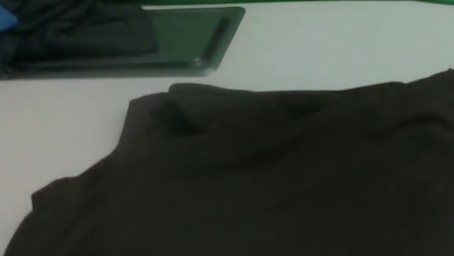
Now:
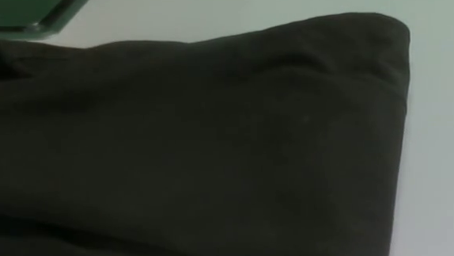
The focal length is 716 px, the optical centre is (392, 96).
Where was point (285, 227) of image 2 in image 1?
out of view
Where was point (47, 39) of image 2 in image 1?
[208, 76]
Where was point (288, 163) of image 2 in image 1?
[428, 234]
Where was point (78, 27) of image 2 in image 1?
[232, 61]
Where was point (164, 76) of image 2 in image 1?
[316, 135]
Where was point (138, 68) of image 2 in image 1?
[294, 127]
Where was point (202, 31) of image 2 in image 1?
[338, 67]
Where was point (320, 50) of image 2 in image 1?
[448, 110]
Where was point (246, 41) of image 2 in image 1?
[382, 98]
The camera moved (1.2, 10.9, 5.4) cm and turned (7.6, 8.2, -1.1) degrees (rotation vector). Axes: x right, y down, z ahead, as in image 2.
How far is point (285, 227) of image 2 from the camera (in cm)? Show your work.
In image 1: out of view, so can't triangulate
Depth: about 33.9 cm
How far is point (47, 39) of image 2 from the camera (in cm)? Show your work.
In image 1: (208, 76)
Lens distortion: small
Corrected for the turn = (208, 76) rotated by (-7.6, -8.2, 1.1) degrees = (92, 168)
Disparity in y = 168 - 39 = 129 px
Pixels from centre = 168 - 96 = 72 px
Depth = (focal length * move down - pixels from centre * move ahead) / disparity = (716 * 10.9 - 72 * 5.4) / 129 = (7804.4 - 388.8) / 129 = 7415.6 / 129 = 57.5 cm
